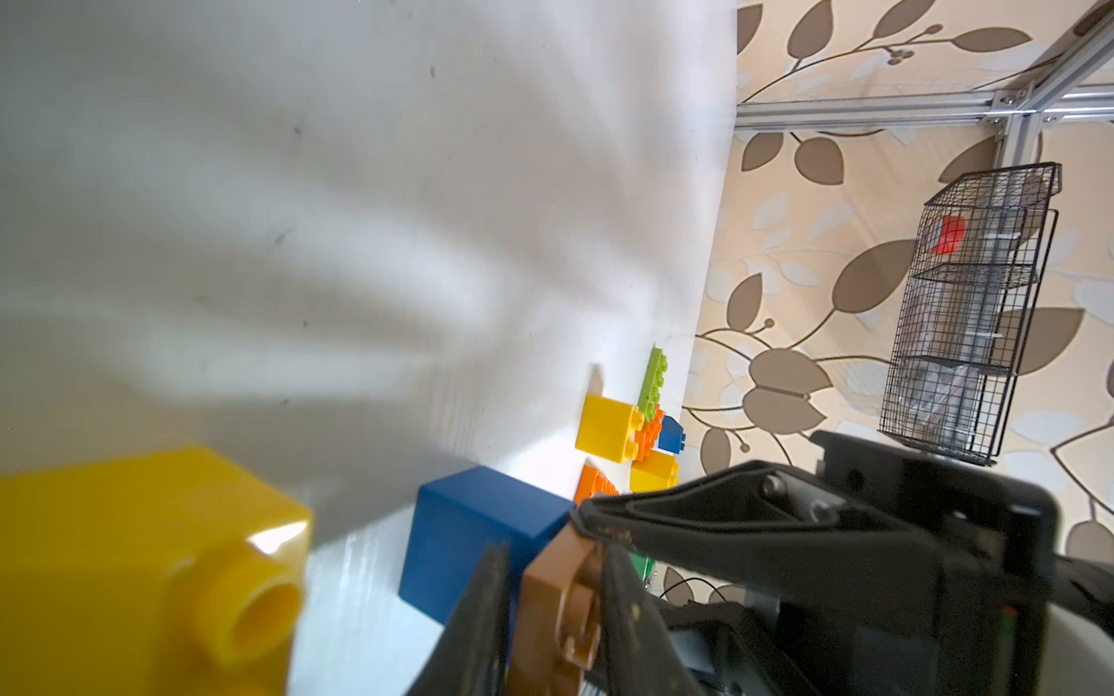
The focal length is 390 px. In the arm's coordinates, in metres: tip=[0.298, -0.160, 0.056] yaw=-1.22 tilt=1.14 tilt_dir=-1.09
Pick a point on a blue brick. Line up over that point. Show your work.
Blue brick: at (477, 508)
Spot straight below the gripper: (473, 532)
Error right in the image: about 0.003 m
Error up in the image: about 0.004 m
Image right, in the arm's axes = (cos(yaw), sin(yaw)) = (cos(-1.22), sin(-1.22)) = (0.344, -0.939)
Image up, in the arm's axes = (-sin(yaw), cos(yaw)) = (0.939, 0.344)
Move = error right * image right + error up * image up = 0.003 * (0.344, -0.939) + 0.004 * (0.939, 0.344) = (0.005, -0.001) m
Target = tip + move = (0.298, -0.160) + (0.005, -0.001) = (0.303, -0.161) m
Length of the move = sqrt(0.005^2 + (-0.001)^2) = 0.005 m
Lined up already (within 0.02 m)? 0.005 < 0.02, so yes
